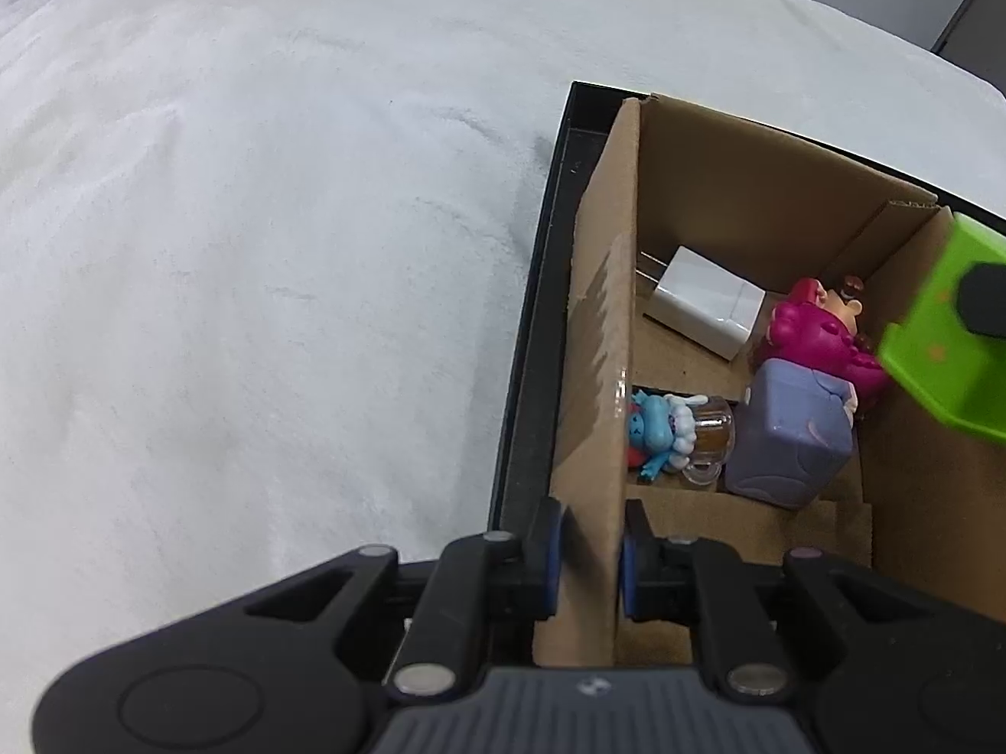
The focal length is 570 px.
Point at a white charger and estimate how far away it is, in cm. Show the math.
Location: (707, 311)
Edges: (660, 278), (754, 330)
Size in pixels = sqrt((754 - 660)^2 + (330 - 278)^2) = 107 px
True size ≈ 4.7 cm
Depth = focal length * true size / size in pixels = 570 * 4.7 / 107 = 25.0 cm
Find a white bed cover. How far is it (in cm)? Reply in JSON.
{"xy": [255, 250], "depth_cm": 25.3}
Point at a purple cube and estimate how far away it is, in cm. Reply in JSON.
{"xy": [791, 441], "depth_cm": 20.0}
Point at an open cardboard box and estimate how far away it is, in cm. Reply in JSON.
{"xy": [760, 212], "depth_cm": 23.9}
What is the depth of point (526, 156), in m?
0.31
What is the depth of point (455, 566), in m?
0.09
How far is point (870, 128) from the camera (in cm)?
41.4
